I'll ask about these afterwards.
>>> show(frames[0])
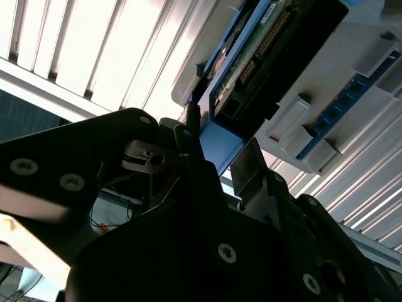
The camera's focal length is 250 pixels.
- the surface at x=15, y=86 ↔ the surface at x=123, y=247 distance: 0.29 metres
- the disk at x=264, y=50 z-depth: 0.11 metres
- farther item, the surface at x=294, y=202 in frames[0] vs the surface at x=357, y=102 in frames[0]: the surface at x=357, y=102 in frames[0]
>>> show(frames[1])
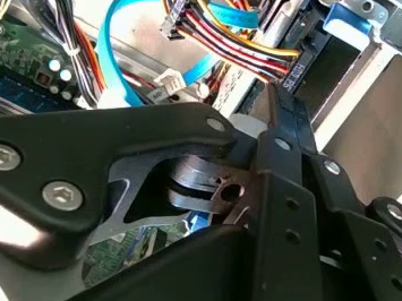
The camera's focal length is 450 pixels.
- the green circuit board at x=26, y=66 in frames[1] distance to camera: 0.33 metres
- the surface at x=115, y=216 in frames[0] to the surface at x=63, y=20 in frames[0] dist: 1.20 metres
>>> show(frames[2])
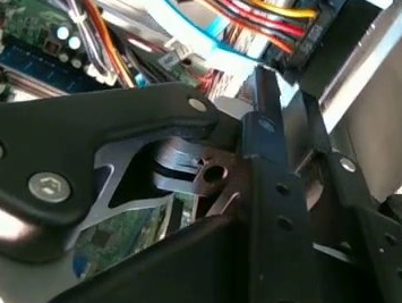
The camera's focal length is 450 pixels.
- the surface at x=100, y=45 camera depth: 0.26 metres
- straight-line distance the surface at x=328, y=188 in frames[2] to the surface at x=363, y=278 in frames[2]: 0.03 metres
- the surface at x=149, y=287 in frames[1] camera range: 0.07 metres
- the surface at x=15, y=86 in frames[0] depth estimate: 0.27 metres
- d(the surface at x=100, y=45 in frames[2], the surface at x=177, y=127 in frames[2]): 0.18 metres
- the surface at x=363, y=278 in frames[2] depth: 0.08 metres
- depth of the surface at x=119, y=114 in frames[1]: 0.10 metres
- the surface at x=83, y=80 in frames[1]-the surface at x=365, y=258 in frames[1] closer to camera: the surface at x=365, y=258 in frames[1]
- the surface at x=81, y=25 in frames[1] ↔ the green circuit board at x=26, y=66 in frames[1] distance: 0.05 metres
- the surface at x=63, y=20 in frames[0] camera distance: 0.23 metres
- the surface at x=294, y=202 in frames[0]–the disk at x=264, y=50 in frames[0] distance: 0.07 metres
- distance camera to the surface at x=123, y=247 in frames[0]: 0.06 metres
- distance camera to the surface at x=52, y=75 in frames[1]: 0.33 metres
